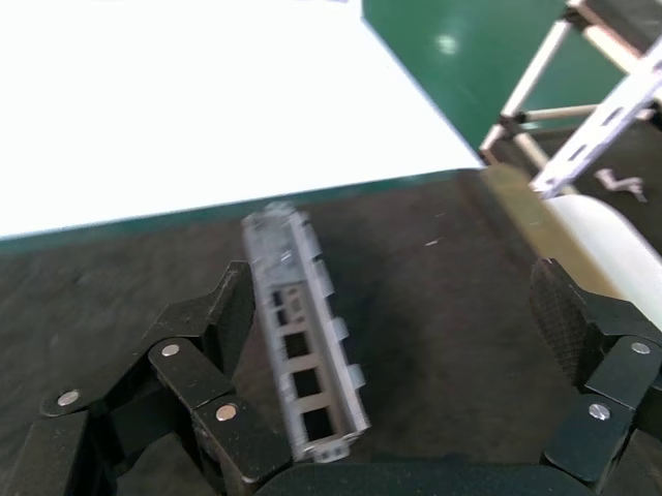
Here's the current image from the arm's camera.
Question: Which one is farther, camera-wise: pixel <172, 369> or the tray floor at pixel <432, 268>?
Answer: The tray floor at pixel <432, 268>, it's more distant.

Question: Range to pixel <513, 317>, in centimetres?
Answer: About 27.8 cm.

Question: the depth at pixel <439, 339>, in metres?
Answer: The depth is 0.262 m.

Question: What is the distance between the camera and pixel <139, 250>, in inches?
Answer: 9.9 in.

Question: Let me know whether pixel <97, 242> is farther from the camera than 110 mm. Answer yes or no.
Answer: yes

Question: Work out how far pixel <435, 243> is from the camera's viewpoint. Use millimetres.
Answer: About 301 mm.

